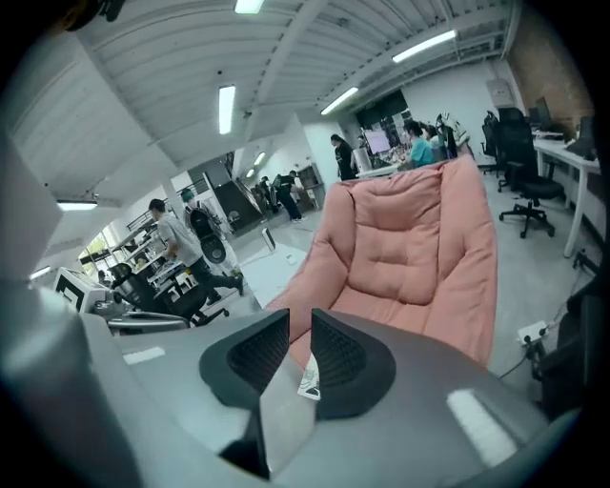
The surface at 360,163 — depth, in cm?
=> 165.8 cm
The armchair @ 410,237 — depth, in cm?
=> 46.1 cm
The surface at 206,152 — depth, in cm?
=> 290.0 cm
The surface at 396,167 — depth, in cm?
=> 127.4 cm
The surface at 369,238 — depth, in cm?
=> 57.9 cm
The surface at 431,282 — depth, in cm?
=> 37.3 cm
